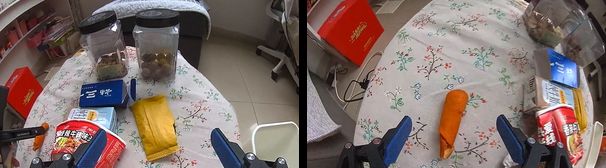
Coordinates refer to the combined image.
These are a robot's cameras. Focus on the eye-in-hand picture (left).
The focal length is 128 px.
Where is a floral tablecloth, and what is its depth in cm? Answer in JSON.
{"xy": [201, 92], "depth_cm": 30.4}
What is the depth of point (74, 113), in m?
0.227
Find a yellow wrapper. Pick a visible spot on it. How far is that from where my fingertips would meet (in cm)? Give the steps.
Where the fingertips would meet: at (160, 130), depth ≈ 12.9 cm
Yellow wrapper: at (155, 125), depth ≈ 22.6 cm
Ahead = object depth − fingertip depth = 22.6 − 12.9 = 9.7 cm
Right of the fingertips ≈ -0.8 cm
Down from the fingertips ≈ 1.8 cm
Straight-line distance = √(ahead² + right² + down²) = √(9.7² + (-0.8)² + 1.8²) = 9.9 cm
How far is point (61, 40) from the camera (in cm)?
82.3
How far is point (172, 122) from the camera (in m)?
0.236
